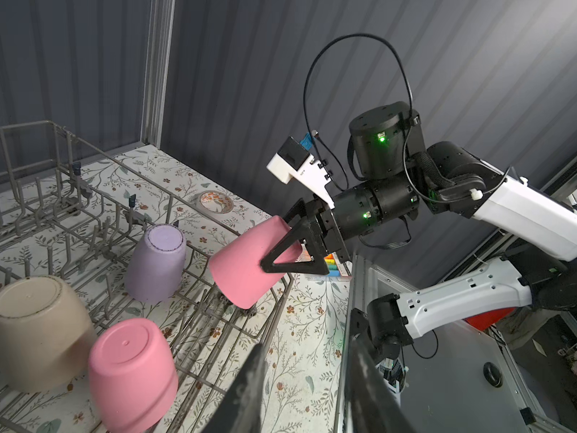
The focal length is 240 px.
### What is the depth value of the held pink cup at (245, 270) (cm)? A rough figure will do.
30 cm

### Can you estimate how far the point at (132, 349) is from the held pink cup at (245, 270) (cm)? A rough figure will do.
13 cm

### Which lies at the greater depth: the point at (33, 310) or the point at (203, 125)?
The point at (203, 125)

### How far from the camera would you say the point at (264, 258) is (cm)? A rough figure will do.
29 cm

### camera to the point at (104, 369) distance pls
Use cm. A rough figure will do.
24 cm

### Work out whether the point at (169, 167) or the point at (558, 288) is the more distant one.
The point at (169, 167)

